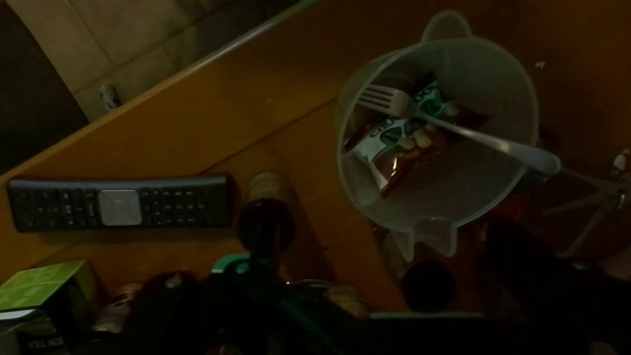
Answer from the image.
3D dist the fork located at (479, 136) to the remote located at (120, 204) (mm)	306
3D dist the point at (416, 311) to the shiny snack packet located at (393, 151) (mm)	143
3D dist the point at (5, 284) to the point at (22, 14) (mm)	1043
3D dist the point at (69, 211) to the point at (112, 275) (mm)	91
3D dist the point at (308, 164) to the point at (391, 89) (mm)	106
